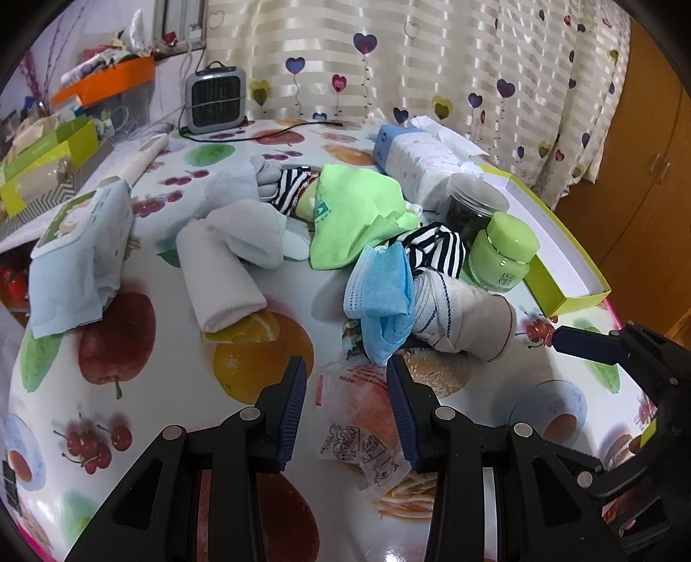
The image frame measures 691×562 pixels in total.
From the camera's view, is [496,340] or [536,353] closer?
[496,340]

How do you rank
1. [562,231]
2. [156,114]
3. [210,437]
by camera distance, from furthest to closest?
[156,114] > [562,231] > [210,437]

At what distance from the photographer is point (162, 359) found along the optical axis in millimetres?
142

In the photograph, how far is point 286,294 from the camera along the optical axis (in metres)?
0.189

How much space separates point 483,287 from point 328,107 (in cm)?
58.8

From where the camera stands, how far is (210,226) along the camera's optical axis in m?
0.161

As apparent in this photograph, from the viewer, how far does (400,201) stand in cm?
21.4

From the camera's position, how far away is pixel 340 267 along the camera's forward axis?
0.697 ft

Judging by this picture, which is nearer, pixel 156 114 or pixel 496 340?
pixel 496 340

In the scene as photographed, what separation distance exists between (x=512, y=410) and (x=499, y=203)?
7.42 inches

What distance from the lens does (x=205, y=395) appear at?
0.135 m

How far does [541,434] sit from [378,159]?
1.226 feet

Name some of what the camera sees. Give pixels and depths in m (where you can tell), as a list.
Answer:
- crumpled clear wrapper (359, 436)
- blue mask (380, 298): 0.129 m
- green cloth (354, 207): 0.207 m
- rolled cream sock (467, 320): 0.150 m

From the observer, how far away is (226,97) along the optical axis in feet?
1.169

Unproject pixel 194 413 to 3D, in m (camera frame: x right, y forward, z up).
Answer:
(-0.088, 0.126, -0.070)

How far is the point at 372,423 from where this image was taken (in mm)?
117

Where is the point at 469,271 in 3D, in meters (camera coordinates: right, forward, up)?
(0.120, 0.237, 0.022)

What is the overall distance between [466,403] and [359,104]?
2.366ft
